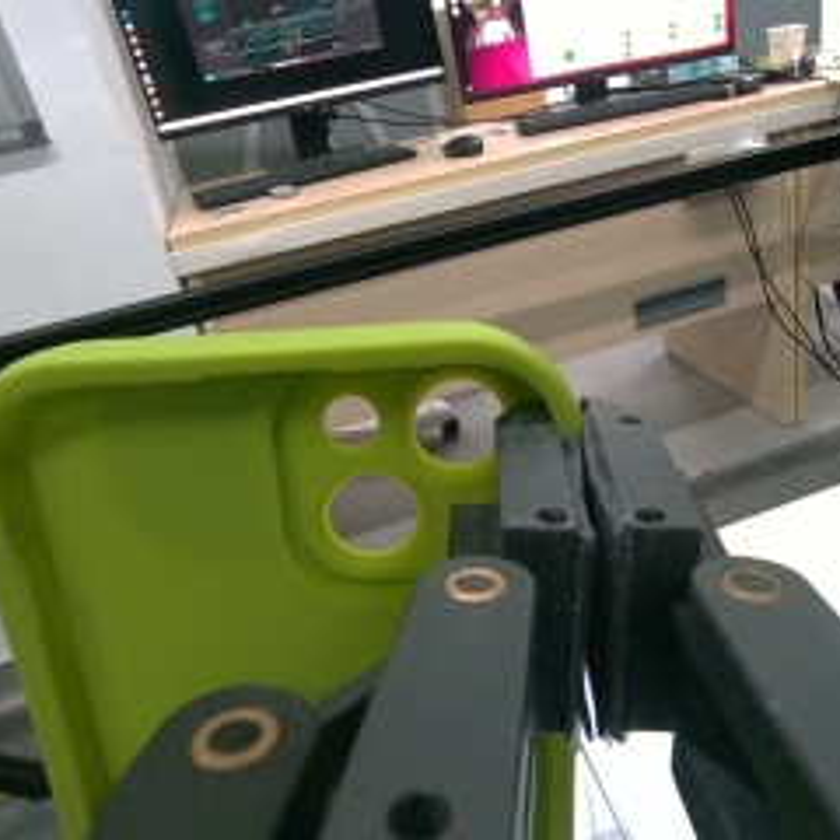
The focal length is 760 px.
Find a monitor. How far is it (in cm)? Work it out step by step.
Location: (530, 43)
Edge pixels: (453, 50), (733, 50)
Span in the image = 733 − 453 = 280 px
Real span ≈ 63.3 cm
Depth = focal length × real span / span in the image = 760 × 63.3 / 280 = 171.8 cm
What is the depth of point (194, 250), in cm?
121.7
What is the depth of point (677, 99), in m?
1.566
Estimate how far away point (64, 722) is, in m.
0.115
